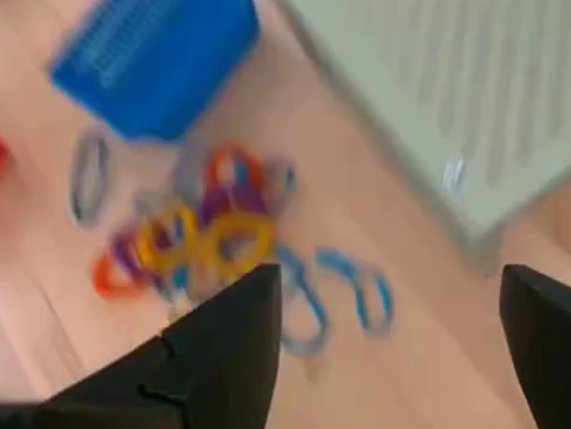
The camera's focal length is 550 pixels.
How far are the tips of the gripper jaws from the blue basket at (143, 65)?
43.9 centimetres
